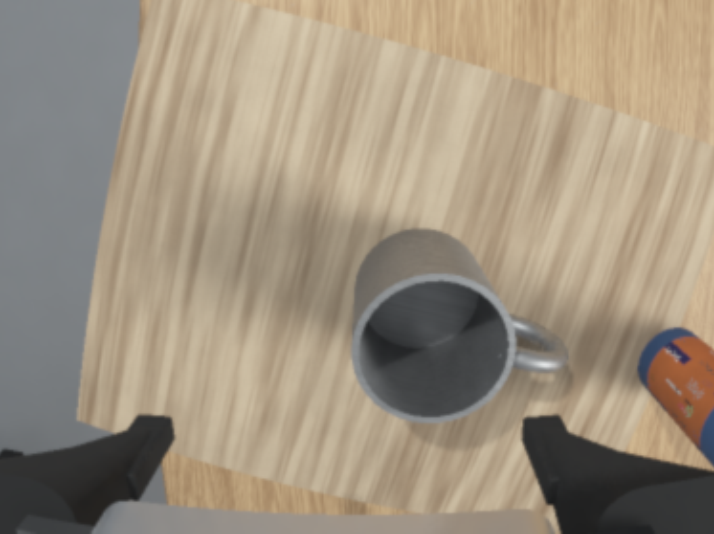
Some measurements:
To center the gripper on the mug near <437, 330>, go left or right? right
I need to know whether the point at <366, 494> is less than 40cm from the hand's fingertips. Answer yes or no. yes
Compute the distance between the fingertips and the point at <337, 98>. Give it in cm. Round it. Just the number. 20
How far is the mug near <437, 330> beyond where the jaws currently end, along the gripper axis (cm)? Round it. Just the number. 18
